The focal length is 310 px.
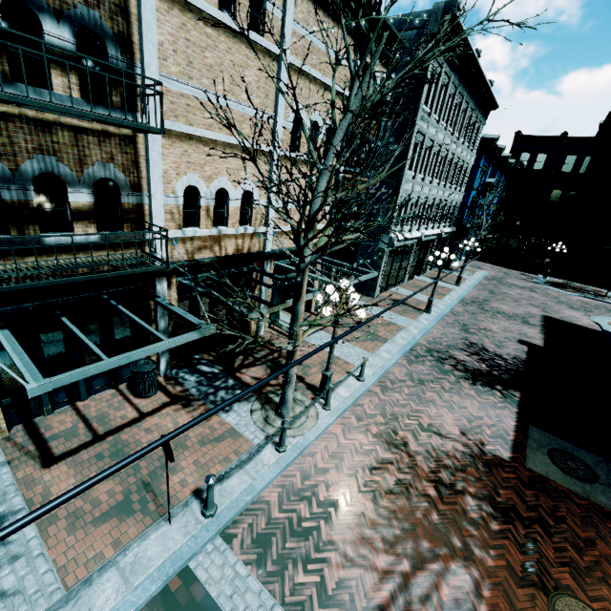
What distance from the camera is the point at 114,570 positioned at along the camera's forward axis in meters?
4.71

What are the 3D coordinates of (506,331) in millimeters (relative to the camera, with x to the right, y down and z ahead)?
(10854, 1418, 16500)

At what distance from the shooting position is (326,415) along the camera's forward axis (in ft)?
27.8

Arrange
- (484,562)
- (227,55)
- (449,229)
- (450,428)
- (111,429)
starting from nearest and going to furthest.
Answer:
(484,562)
(111,429)
(227,55)
(450,428)
(449,229)

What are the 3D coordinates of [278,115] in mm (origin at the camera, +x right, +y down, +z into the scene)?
(-829, -5772, 9305)

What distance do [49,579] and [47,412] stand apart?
3851 mm

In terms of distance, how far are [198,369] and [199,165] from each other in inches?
234

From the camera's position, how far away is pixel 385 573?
5.29m

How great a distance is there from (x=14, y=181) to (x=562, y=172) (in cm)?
5181

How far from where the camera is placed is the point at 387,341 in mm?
13258

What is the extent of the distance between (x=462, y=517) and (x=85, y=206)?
10.2 m

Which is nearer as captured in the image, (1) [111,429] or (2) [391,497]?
(2) [391,497]

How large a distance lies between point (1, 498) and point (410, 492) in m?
7.89

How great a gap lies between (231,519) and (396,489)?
360 centimetres

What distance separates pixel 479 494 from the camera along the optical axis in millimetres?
7000

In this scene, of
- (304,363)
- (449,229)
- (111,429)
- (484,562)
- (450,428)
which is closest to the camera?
(484,562)

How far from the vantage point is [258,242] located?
34.9 feet

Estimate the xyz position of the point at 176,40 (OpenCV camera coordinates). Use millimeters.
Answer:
(-2817, -5769, 6652)

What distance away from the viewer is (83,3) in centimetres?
535

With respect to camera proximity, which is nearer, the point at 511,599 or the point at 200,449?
the point at 511,599

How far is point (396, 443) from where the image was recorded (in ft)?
26.5

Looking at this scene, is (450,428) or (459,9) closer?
(450,428)

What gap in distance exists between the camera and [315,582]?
5.03 m
